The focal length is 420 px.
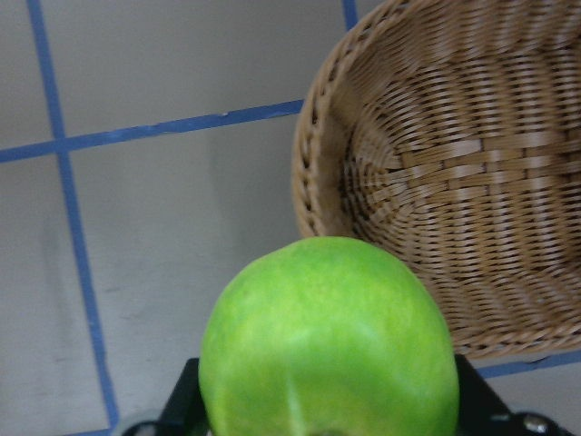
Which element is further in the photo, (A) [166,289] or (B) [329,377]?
(A) [166,289]

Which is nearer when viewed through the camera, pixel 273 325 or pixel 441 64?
pixel 273 325

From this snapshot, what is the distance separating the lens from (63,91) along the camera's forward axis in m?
0.32

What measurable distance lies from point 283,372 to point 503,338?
0.21 m

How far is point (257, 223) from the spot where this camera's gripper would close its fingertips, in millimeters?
183

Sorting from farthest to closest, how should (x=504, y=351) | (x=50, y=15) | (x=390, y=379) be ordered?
1. (x=50, y=15)
2. (x=504, y=351)
3. (x=390, y=379)

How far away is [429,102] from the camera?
0.32 meters

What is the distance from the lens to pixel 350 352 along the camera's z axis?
0.12 metres

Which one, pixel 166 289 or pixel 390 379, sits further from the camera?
pixel 166 289

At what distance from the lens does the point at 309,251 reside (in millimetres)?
141

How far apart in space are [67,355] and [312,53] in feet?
1.01

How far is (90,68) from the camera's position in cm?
31.8

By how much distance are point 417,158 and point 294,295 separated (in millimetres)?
229

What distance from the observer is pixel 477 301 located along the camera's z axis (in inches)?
12.10

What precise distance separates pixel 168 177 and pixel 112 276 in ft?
0.30

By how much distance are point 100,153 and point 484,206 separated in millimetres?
300

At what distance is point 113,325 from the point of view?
33.6 cm

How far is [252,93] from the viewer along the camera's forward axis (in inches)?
12.67

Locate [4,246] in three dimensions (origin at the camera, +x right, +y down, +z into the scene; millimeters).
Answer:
(-229, 25, 328)

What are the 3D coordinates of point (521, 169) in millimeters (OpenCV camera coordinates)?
(175, -35, 325)

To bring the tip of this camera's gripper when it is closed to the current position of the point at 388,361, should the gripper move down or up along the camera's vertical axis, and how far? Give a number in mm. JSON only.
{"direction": "up", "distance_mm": 18}

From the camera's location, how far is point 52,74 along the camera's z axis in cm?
31.8

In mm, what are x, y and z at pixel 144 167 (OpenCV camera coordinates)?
(-117, -37, 325)

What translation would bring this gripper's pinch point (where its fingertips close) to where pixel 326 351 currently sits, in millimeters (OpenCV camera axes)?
(-2, -21, -39)

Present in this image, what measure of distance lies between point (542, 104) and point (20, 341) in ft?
1.48

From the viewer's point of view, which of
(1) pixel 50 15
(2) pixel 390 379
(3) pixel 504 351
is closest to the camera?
(2) pixel 390 379

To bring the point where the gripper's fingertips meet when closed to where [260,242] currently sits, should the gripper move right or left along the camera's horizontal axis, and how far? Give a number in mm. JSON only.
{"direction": "left", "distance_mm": 38}
